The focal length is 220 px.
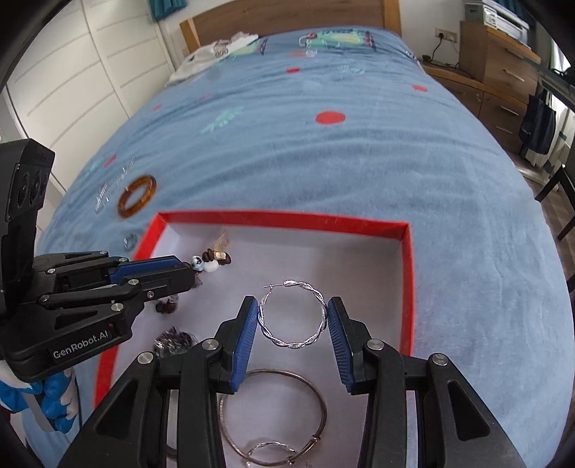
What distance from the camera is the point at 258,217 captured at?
0.150m

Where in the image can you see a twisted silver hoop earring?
[293, 316]

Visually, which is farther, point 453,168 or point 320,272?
point 453,168

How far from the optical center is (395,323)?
119 mm

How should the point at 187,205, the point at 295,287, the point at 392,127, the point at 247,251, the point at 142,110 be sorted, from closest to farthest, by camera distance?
1. the point at 295,287
2. the point at 247,251
3. the point at 187,205
4. the point at 392,127
5. the point at 142,110

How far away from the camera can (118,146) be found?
1.496ft

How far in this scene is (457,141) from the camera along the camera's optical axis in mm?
216

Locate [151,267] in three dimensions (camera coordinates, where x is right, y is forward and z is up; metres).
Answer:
(-0.104, 0.139, -0.016)

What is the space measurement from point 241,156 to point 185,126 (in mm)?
238

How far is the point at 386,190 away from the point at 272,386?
0.180 metres

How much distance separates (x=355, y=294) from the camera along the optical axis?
13.9 centimetres

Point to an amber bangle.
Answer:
(136, 196)

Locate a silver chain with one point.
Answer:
[107,191]

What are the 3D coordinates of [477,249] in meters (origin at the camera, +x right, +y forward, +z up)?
(0.150, 0.134, -0.003)

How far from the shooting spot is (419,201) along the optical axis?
0.170 m

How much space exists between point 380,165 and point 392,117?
13.9 cm

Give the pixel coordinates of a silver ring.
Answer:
[130, 241]

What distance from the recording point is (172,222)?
0.179m

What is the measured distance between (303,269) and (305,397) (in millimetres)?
88

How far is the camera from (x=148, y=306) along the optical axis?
16.5cm

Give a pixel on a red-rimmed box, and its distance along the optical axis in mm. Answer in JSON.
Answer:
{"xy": [288, 217], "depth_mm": 142}

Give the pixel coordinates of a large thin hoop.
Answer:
[272,414]

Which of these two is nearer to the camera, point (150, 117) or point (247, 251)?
point (247, 251)
